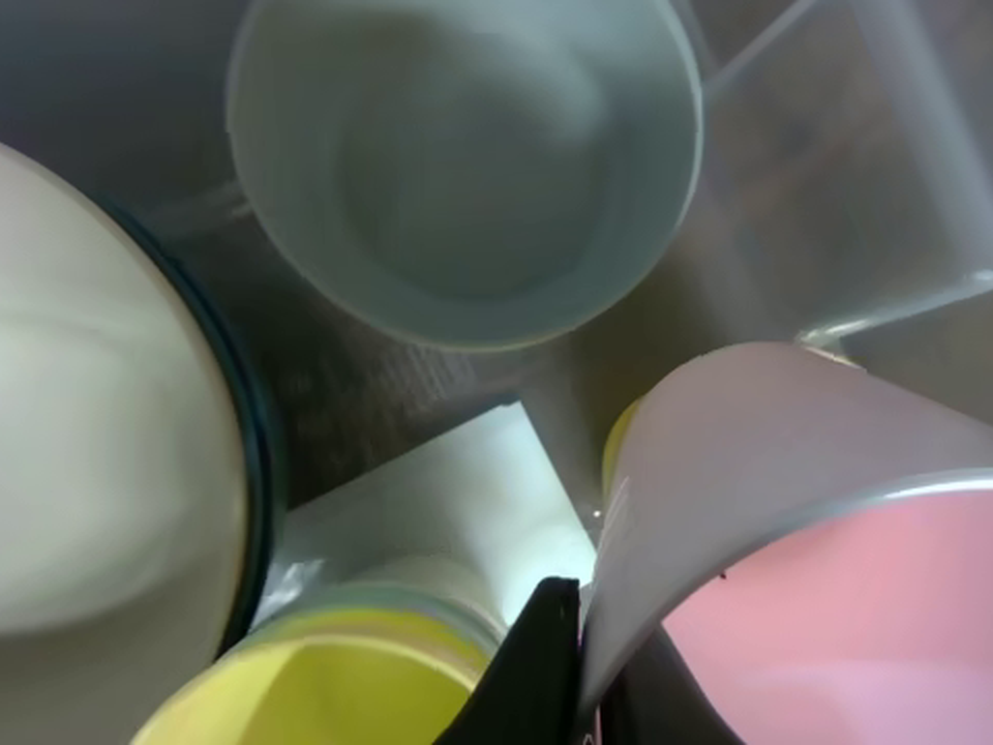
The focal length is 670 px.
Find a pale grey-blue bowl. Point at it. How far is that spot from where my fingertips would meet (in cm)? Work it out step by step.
Where the fingertips would meet: pixel (568, 611), depth: about 9.5 cm
Pale grey-blue bowl: pixel (466, 154), depth: about 22.5 cm
Ahead = object depth - fingertip depth = 22.5 - 9.5 = 13.0 cm
Right of the fingertips: about -3.5 cm
Down from the fingertips: about -10.7 cm
Straight-line distance = sqrt(ahead^2 + right^2 + down^2) = sqrt(13.0^2 + (-3.5)^2 + (-10.7)^2) = 17.2 cm
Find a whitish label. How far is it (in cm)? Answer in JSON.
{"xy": [425, 497], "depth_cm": 23.0}
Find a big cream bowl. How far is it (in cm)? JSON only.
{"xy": [32, 414], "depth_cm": 19.1}
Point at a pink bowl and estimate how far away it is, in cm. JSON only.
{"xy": [942, 619], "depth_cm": 12.1}
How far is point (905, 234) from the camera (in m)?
0.263
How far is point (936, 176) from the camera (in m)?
0.172
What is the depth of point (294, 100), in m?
0.184
